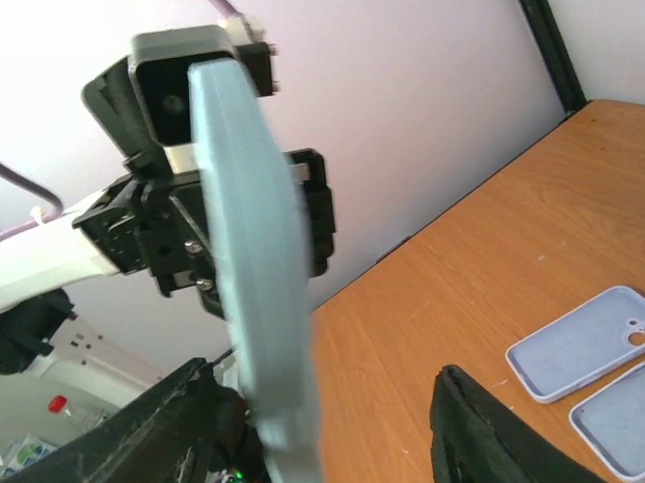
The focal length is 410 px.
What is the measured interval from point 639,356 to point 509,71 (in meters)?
0.545

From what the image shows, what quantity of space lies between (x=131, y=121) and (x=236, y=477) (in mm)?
520

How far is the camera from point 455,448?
3.02 inches

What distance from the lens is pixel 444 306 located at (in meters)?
0.599

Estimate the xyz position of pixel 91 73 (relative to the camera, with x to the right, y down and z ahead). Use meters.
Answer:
(-0.342, -0.249, 0.602)

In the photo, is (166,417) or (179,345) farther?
(179,345)

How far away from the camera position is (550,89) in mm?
771

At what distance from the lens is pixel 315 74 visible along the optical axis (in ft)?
2.236

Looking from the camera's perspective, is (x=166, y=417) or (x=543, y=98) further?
(x=543, y=98)

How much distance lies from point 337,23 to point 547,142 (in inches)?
16.21

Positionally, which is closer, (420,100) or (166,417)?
(166,417)

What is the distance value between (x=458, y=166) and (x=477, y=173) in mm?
47

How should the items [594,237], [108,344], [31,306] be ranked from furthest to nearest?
[594,237] → [108,344] → [31,306]

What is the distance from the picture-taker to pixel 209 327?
863mm

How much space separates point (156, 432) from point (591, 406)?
452mm

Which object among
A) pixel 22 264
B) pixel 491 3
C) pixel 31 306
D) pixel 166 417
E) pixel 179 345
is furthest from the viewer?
pixel 179 345

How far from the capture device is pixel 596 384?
0.405 metres

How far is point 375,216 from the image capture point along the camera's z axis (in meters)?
0.822

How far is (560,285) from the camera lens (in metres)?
0.505

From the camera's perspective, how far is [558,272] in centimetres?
51.8

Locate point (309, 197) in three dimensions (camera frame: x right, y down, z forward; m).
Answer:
(-0.007, -0.024, 0.230)

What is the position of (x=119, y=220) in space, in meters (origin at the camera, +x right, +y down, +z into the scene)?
(-0.145, -0.015, 0.293)

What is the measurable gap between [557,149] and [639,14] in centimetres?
20.5
